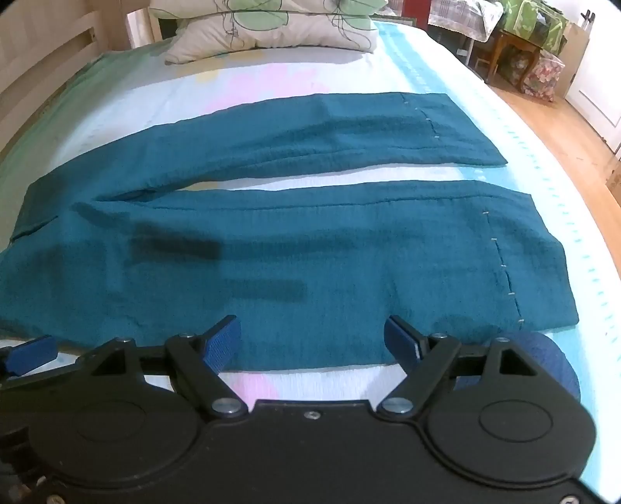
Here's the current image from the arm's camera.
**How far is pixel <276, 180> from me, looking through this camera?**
0.310 metres from the camera.

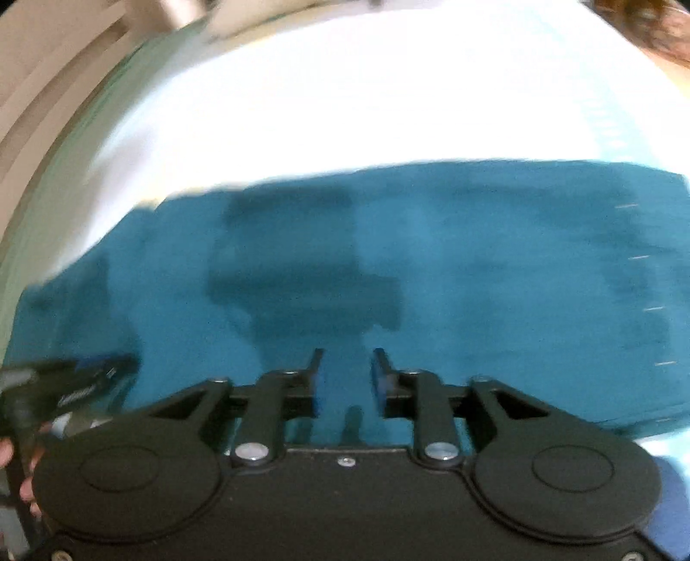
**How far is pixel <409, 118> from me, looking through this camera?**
0.290 metres from the camera.

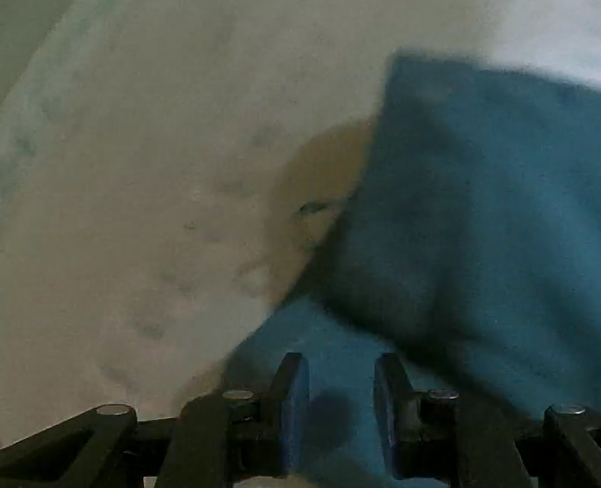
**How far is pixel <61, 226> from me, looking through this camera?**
0.269 metres from the camera.

